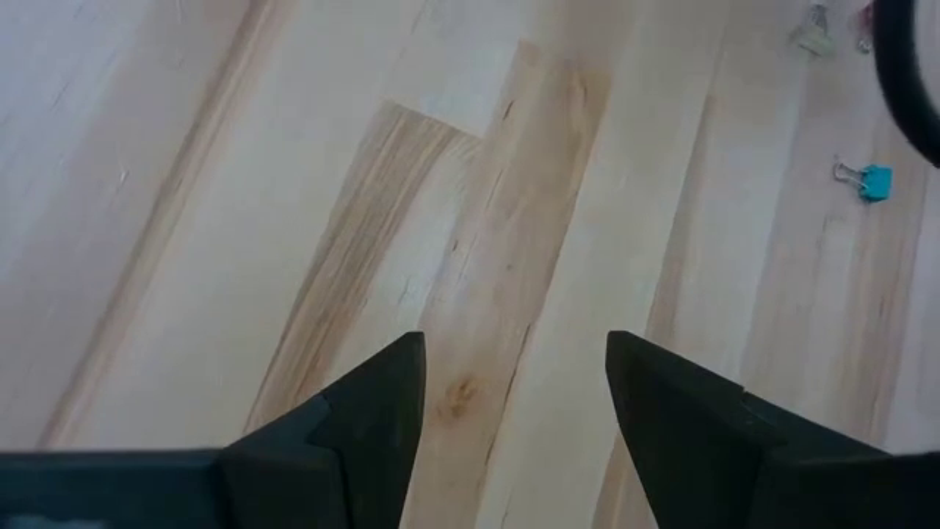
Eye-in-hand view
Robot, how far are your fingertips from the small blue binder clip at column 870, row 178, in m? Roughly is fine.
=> roughly 0.22 meters
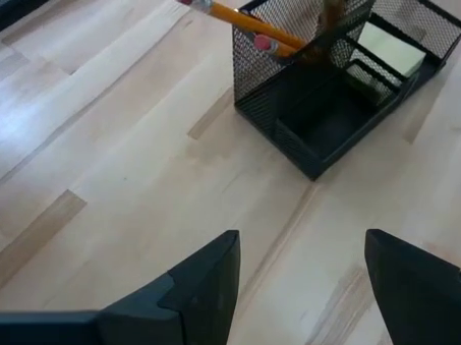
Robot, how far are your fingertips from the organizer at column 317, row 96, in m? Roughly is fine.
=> roughly 0.23 meters
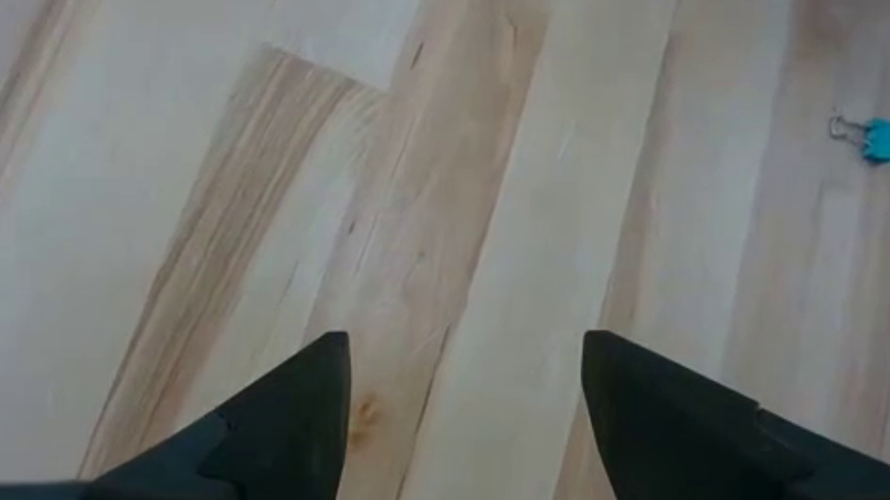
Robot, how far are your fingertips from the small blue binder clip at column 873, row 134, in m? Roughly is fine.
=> roughly 0.21 meters
